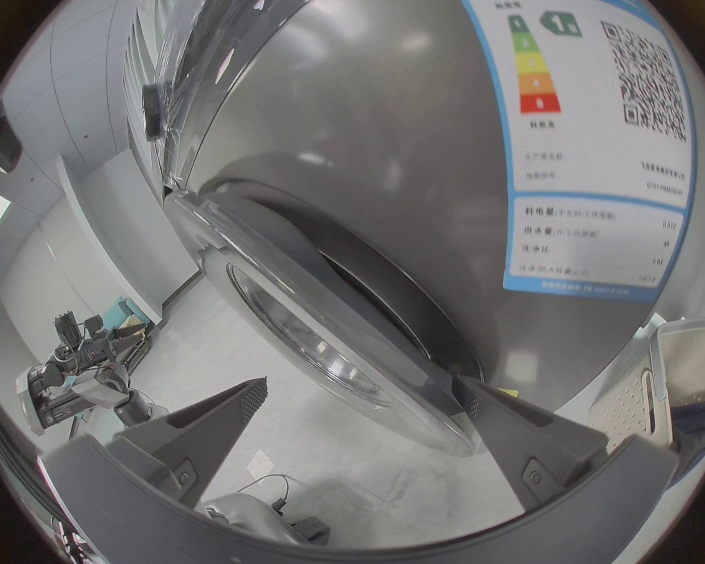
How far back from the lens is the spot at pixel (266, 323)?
0.384 metres.
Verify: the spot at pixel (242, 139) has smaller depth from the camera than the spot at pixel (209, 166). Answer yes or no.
Yes.
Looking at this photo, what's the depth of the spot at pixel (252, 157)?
0.088 metres.
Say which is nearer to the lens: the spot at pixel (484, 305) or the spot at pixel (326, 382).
The spot at pixel (484, 305).
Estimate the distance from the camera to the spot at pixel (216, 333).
1.329 metres.
